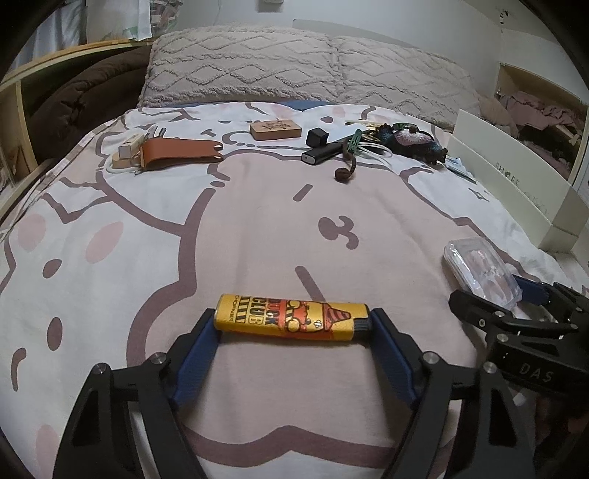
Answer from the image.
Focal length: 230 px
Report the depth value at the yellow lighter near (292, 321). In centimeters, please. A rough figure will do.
10 cm.
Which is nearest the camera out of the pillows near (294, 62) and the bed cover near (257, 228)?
The bed cover.
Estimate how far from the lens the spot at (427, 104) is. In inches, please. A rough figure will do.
23 in.
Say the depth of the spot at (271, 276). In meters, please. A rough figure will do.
0.13 m.
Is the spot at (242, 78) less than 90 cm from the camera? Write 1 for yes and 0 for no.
1
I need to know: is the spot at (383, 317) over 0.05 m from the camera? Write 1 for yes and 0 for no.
1
